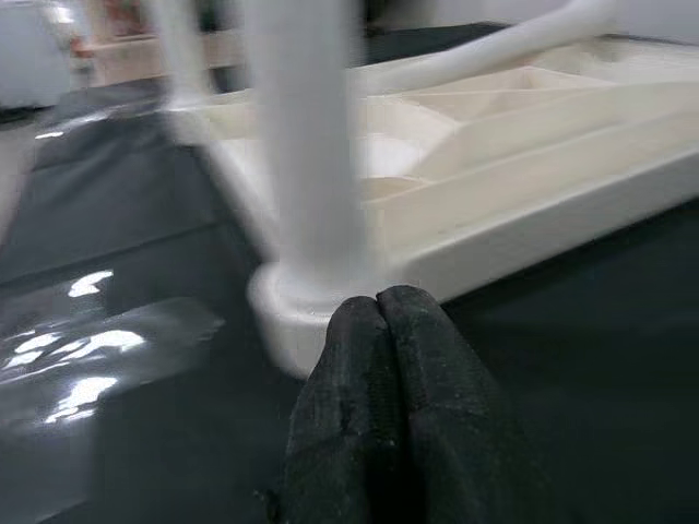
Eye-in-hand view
Using depth, how far is the spot at (x=267, y=292) from the spot at (x=45, y=493)? Report lengths in inches. A rough figure will do. -> 4 inches
Checking: how far is the spot at (x=486, y=276) from the spot at (x=233, y=361)? Report lengths in inches. A rough figure will do. -> 5 inches
I wonder if the spot at (x=486, y=276) is further away from the camera than the spot at (x=187, y=438). True or false? -> true
How far back from the lens is the spot at (x=267, y=292)? Report lengths in inches. A rough figure will do. -> 6 inches
